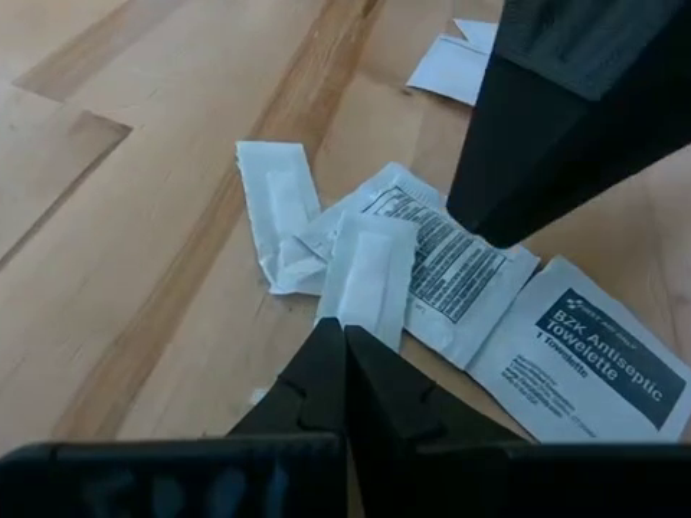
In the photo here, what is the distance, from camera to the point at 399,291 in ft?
0.404

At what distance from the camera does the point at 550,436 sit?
11.2 centimetres

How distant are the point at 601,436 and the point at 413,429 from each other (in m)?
0.076

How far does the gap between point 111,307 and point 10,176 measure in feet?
0.167

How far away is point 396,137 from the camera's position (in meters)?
0.168

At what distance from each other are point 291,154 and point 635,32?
9.3cm

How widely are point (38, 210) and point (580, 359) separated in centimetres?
14.6

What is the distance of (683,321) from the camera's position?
0.483 ft

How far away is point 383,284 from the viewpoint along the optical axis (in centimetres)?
12.3

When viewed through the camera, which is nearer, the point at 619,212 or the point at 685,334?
the point at 685,334

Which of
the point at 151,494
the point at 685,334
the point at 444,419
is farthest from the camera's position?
the point at 685,334

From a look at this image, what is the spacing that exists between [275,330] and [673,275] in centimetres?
13.2

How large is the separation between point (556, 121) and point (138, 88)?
0.416 feet

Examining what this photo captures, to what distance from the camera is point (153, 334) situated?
10.2 cm

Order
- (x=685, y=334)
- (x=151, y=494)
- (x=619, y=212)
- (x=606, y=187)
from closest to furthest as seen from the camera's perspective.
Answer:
(x=151, y=494)
(x=606, y=187)
(x=685, y=334)
(x=619, y=212)

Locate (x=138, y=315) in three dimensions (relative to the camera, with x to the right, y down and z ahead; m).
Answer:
(-0.048, 0.013, 0.104)

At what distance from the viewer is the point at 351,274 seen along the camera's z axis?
0.401 feet

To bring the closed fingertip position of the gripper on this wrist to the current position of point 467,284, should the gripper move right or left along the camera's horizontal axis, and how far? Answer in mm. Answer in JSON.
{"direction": "right", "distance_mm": 33}

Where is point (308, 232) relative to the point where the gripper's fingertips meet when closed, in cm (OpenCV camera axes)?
(-1.1, -2.7, 2.0)

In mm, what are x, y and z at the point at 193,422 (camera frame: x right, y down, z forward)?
(-31, 34, 93)

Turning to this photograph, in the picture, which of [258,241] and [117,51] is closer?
[258,241]

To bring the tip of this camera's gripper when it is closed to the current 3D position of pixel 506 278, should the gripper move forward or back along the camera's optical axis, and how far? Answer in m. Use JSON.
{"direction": "forward", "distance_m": 0.028}

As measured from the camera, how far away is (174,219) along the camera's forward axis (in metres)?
0.123

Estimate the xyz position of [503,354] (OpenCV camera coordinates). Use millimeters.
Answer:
(40, 24, 122)

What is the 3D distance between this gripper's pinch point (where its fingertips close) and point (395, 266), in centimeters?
2.8

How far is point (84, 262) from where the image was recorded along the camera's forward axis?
10.8 centimetres
